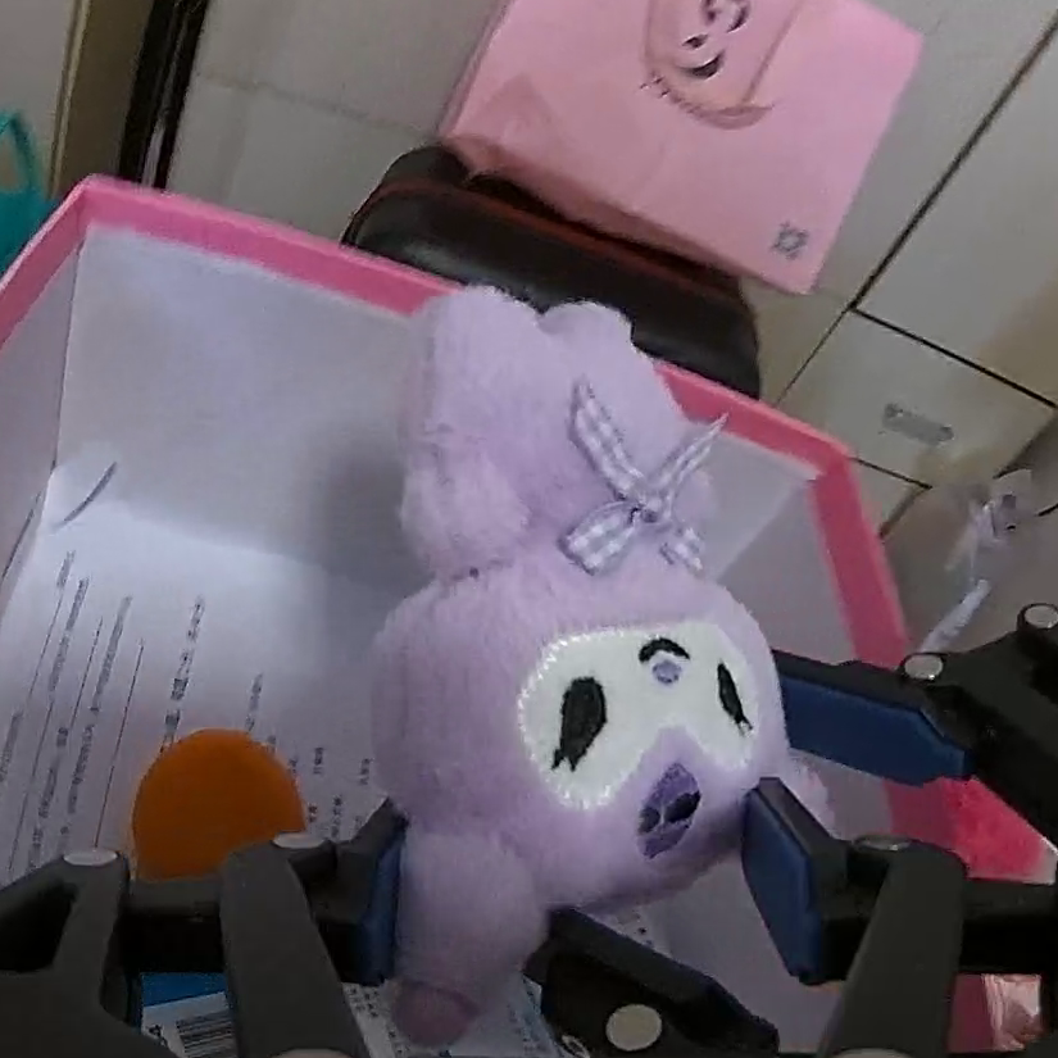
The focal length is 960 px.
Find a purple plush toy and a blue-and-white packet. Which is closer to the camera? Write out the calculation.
Purple plush toy: pixel (575, 732), depth ≈ 13.4 cm
Blue-and-white packet: pixel (189, 1021), depth ≈ 16.9 cm
Depths: 13.4 < 16.9
Answer: purple plush toy
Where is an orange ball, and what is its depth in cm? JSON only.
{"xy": [217, 795], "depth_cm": 18.1}
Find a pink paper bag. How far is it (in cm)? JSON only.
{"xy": [679, 66], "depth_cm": 66.1}
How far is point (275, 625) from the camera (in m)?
0.262
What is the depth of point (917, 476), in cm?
117.6
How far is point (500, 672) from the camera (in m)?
0.132
